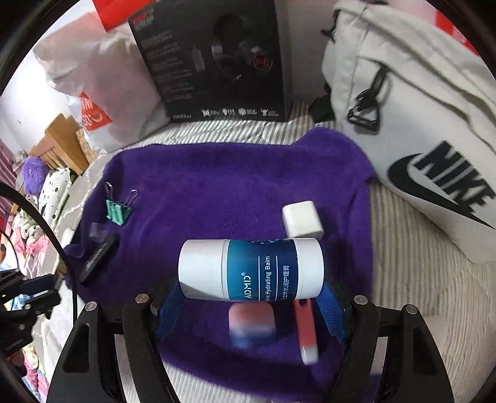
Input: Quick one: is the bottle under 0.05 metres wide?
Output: Yes.
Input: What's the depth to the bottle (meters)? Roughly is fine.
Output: That's 0.09 metres.
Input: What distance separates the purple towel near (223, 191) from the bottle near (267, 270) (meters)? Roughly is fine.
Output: I'd say 0.13 metres.
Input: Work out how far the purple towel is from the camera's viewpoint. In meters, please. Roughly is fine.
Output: It's 0.20 metres away.
